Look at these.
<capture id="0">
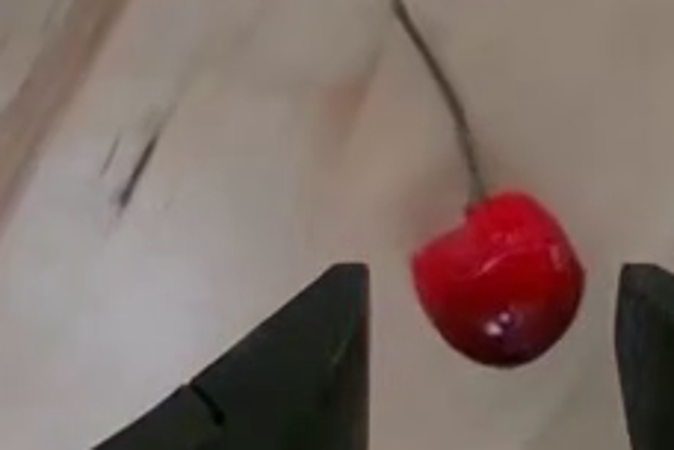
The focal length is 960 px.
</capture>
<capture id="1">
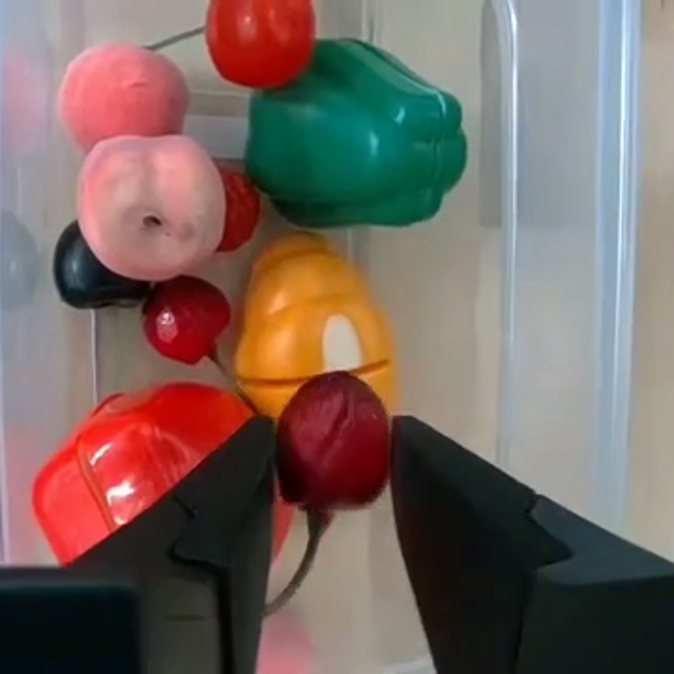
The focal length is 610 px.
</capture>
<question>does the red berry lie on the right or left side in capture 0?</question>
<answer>Right.</answer>
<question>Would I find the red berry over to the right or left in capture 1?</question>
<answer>Left.</answer>
